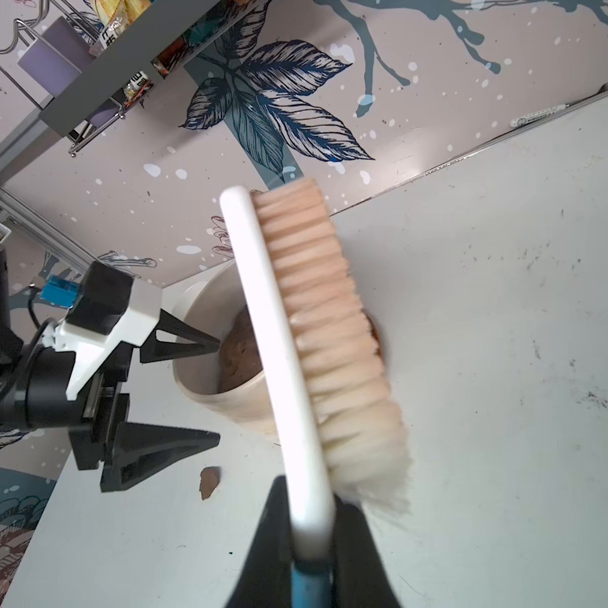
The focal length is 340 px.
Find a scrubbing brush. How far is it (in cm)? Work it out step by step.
Position in the image: (337, 414)
Edge pixels: (285, 186), (351, 500)
Apparent size = √((351 − 285)² + (500 − 186)²) = 321 px
Actual size ≈ 8.3 cm
Distance from the camera = focal length × actual size ÷ apparent size = 340 × 8.3 ÷ 321 = 8.8 cm
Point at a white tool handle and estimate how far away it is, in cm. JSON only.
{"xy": [307, 476], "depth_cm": 7.6}
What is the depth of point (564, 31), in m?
0.518
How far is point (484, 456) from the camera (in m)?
0.349
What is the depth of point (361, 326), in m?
0.093
